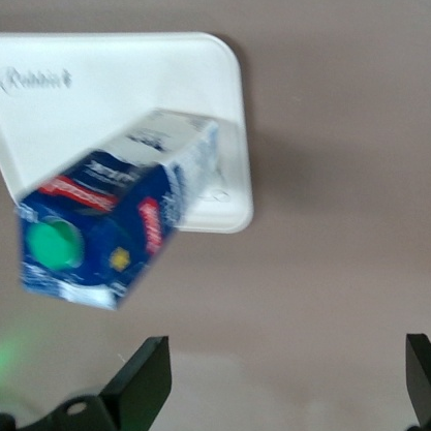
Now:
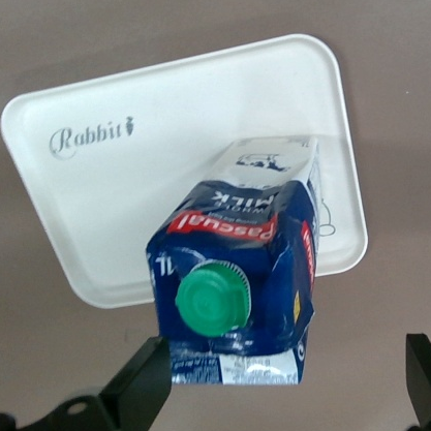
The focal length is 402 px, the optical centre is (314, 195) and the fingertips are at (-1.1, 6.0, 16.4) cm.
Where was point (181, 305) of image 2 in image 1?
[32, 244]
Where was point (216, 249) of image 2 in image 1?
[64, 211]
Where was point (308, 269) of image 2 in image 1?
[147, 234]
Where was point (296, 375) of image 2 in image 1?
[114, 305]
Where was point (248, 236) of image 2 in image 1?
[94, 205]
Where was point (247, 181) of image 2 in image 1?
[128, 156]
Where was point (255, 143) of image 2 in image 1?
[162, 117]
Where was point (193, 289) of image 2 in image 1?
[40, 236]
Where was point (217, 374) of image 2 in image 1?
[63, 294]
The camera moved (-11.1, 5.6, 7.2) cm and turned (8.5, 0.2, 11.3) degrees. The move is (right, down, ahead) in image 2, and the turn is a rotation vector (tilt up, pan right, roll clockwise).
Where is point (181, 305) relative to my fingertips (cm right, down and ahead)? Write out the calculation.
In image 1: (32, 244)
Lens distortion: small
Corrected for the turn = (32, 244) rotated by (-8.5, -0.2, -11.3) degrees = (40, 364)
Shift in x = 40 - 181 = -141 px
Pixels from centre = 40 - 314 = -274 px
Depth = (focal length × move right - pixels from centre × move ahead) / shift = (402 × (-11.1) - (-274) × 7.2) / (-141) = (-4462.2 - (-1972.8)) / (-141) = -2489.4 / (-141) = 17.7 cm
Right of the camera = (x - centre x) × depth / focal length = (181 - 314) × 17.7 / 402 = -5.9 cm
Down from the camera = (y - centre y) × depth / focal length = (305 - 195) × 17.7 / 402 = 4.8 cm
From the fingertips = (right, down, depth) - fingertips = (-5.9, 4.8, 17.7) - (-1.1, 6.0, 16.4) = (-4.8, -1.2, 1.3) cm
Would closing now pinch that exact spot? maybe
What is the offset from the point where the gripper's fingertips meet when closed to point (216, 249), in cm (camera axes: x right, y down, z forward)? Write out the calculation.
In image 1: (64, 211)
Lens distortion: small
Corrected for the turn = (64, 211) rotated by (-8.5, -0.2, -11.3) degrees = (70, 322)
Shift in x = 70 - 216 = -146 px
Pixels from centre = 70 - 314 = -244 px
Depth = (focal length × move right - pixels from centre × move ahead) / shift = (402 × (-11.1) - (-244) × 7.2) / (-146) = (-4462.2 - (-1756.8)) / (-146) = -2705.4 / (-146) = 18.5 cm
Right of the camera = (x - centre x) × depth / focal length = (216 - 314) × 18.5 / 402 = -4.5 cm
Down from the camera = (y - centre y) × depth / focal length = (249 - 195) × 18.5 / 402 = 2.5 cm
From the fingertips = (right, down, depth) - fingertips = (-4.5, 2.5, 18.5) - (-1.1, 6.0, 16.4) = (-3.4, -3.5, 2.1) cm
Would closing now pinch that exact spot? no
